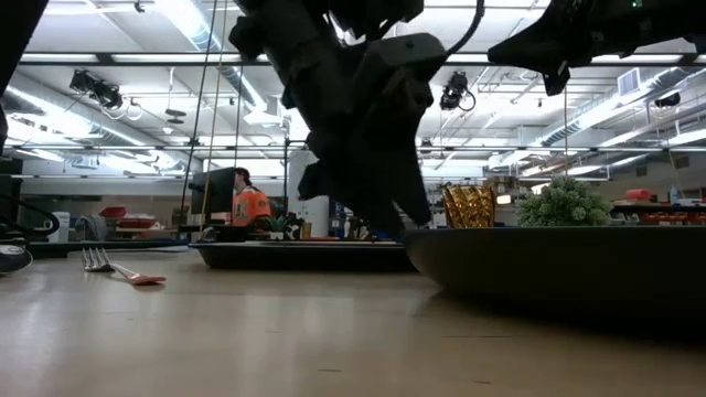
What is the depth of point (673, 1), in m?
0.345
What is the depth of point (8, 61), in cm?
37.6
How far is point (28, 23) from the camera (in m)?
0.376
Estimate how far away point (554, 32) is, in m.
0.381
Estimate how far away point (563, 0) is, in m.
0.419
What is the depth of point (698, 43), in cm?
37.1
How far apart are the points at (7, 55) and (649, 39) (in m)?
0.660
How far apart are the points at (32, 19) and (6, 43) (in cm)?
3.6
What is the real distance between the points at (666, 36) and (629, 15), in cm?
4.9
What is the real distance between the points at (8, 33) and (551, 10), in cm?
55.9
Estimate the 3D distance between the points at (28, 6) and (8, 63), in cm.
6.3
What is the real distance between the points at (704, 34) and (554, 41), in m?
0.145
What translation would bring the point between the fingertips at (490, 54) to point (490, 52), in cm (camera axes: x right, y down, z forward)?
-0.2, -0.1, -0.5
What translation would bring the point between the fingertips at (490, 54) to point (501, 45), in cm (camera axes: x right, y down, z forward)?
0.8, -0.6, -1.1
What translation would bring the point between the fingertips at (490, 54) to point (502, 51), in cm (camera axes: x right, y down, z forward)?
0.9, 0.1, -1.2
